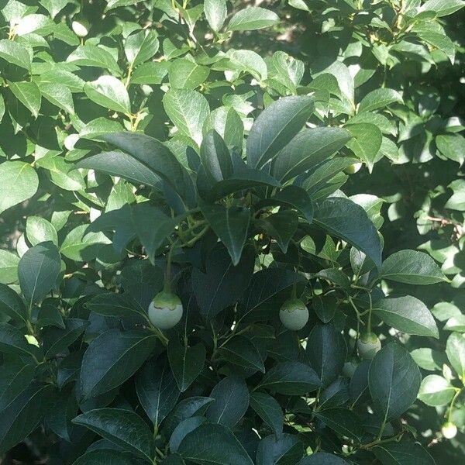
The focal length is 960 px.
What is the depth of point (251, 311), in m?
0.379
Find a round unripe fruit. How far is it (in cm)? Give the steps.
Position in the image: (165, 310)
Endpoints: (161, 328), (169, 292)
Apparent span = sqrt((169 - 161)^2 + (328 - 292)^2) = 37 px
True span ≈ 1.3 cm
Distance = focal length * true span / apparent span = 960 * 1.3 / 37 = 33.7 cm
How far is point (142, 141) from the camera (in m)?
0.321
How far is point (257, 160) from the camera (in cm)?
34.3
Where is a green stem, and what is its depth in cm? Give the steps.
Position in the image: (452, 403)
Endpoints: (447, 420), (459, 387)
Apparent span = sqrt((459 - 447)^2 + (420 - 387)^2) = 35 px
True span ≈ 2.0 cm
Distance = focal length * true span / apparent span = 960 * 2.0 / 35 = 54.9 cm
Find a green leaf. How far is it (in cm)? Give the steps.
Position in the image: (120, 429)
Endpoints: (83, 413), (154, 446)
Apparent span = sqrt((154 - 83)^2 + (446 - 413)^2) = 78 px
True span ≈ 2.7 cm
Distance = focal length * true span / apparent span = 960 * 2.7 / 78 = 33.2 cm
